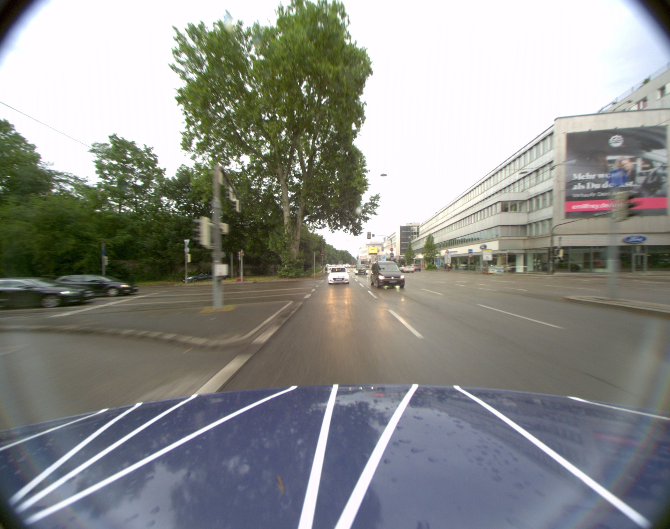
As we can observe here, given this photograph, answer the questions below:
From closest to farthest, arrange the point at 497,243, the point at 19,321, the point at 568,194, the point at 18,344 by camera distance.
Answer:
the point at 18,344, the point at 19,321, the point at 568,194, the point at 497,243

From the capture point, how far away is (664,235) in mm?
26467

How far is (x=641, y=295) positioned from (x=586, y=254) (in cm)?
2844

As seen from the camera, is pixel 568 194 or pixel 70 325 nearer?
pixel 70 325

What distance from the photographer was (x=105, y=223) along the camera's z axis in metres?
26.4

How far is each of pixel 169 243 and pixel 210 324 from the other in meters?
25.5

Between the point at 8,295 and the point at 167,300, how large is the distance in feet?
19.0

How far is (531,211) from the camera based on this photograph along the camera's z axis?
33419 millimetres

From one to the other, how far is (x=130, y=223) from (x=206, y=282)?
1300cm

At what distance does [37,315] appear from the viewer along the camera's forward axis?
9.83 metres

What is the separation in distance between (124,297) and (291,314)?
44.9ft

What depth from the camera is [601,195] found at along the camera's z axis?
1079 inches

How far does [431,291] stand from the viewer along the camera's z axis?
13.3m

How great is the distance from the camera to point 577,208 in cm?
2781

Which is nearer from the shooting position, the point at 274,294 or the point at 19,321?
the point at 19,321

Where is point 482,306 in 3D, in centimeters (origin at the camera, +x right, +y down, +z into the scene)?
(535, 145, 858)

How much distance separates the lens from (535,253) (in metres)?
37.7

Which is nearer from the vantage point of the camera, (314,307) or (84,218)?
(314,307)

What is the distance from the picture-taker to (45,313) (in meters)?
10.3

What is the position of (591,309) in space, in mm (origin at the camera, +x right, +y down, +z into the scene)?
(8184, 1345, 7554)

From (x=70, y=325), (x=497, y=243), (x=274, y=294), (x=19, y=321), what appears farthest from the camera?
(x=497, y=243)

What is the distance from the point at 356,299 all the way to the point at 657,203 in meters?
39.5

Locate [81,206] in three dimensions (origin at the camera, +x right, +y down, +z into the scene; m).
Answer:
(-27.77, -6.63, 25.64)
